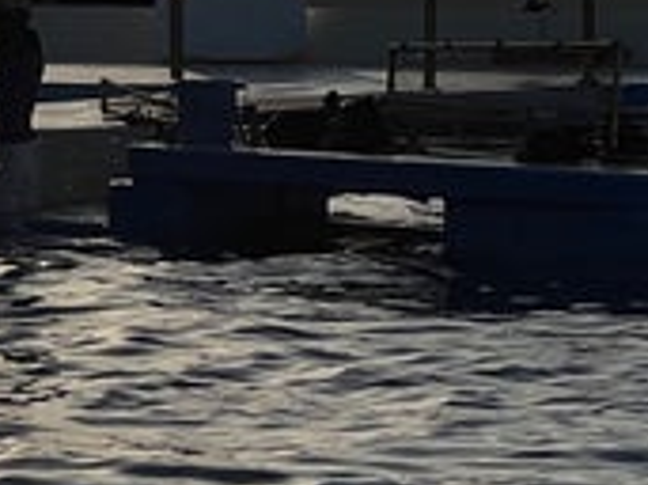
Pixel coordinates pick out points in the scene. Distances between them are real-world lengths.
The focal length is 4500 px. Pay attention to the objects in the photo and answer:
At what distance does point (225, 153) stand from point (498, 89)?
784cm

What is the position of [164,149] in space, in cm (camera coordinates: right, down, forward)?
(-91, -53, 2583)

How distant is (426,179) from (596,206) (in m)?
1.17

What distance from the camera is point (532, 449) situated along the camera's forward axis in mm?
15889

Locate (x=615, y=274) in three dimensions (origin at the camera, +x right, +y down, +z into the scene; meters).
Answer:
(1.51, 0.17, 23.38)

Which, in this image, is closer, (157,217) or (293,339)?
(293,339)

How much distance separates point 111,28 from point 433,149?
48.2 ft

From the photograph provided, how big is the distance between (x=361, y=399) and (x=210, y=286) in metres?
5.30

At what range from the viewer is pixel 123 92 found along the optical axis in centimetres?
3133

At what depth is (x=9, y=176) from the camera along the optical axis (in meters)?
26.8

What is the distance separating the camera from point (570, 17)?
40.4 m

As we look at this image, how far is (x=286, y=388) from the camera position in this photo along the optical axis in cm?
1804

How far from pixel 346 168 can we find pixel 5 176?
2732 mm

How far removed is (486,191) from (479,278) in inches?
36.3

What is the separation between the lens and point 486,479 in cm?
1500

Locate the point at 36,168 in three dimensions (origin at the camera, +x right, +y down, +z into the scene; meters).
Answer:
(-1.73, -0.44, 27.05)

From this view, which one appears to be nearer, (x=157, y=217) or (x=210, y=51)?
(x=157, y=217)

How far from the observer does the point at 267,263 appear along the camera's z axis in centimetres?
2433

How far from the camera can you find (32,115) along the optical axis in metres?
27.4

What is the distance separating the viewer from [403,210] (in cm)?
2809

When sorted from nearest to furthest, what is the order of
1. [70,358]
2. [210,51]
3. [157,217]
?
[70,358]
[157,217]
[210,51]

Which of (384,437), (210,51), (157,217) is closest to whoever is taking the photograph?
(384,437)

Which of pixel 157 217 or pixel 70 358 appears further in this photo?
pixel 157 217
